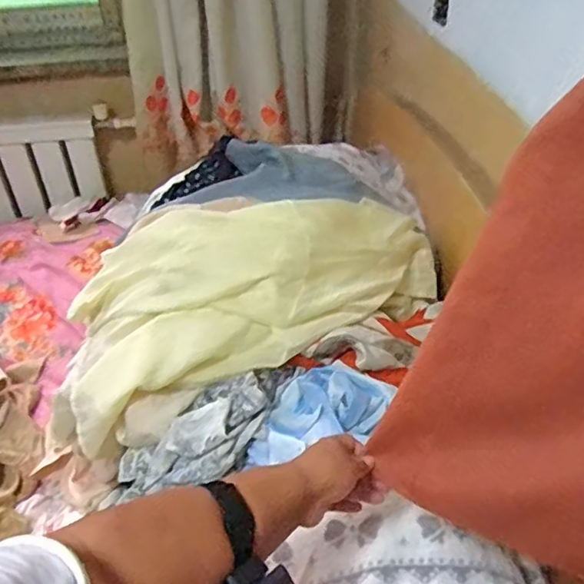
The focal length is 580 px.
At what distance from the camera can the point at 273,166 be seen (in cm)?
107.2

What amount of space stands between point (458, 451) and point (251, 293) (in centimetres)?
40.0

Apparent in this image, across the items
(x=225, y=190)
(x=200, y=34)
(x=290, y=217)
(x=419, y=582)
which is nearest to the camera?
(x=419, y=582)

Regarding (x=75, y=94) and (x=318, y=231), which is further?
(x=75, y=94)

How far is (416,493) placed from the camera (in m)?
0.615

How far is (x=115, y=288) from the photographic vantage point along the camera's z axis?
0.952 m

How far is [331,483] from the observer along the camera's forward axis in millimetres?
557

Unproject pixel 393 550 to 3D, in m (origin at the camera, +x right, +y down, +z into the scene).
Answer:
(0.117, 0.300, 0.672)

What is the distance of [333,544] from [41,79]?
1473 mm

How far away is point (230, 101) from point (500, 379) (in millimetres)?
1261

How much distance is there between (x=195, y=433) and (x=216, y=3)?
3.610 ft

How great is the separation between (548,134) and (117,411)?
2.218 ft

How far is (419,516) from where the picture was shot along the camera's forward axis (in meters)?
0.685

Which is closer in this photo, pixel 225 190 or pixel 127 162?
pixel 225 190

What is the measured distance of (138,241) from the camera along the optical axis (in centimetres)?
94.8

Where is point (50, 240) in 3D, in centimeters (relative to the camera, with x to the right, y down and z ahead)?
(-66.8, -14.1, 159.7)

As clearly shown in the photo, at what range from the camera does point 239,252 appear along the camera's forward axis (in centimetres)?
87.9

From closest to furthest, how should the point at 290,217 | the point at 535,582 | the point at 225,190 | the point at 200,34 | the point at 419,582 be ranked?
the point at 419,582
the point at 535,582
the point at 290,217
the point at 225,190
the point at 200,34

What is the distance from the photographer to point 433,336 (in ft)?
1.822

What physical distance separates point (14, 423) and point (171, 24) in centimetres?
103.2

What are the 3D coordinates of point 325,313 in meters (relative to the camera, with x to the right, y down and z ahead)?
(0.051, 0.033, 0.884)

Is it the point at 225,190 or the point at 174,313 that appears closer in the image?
the point at 174,313

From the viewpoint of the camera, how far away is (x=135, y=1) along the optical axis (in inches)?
57.61
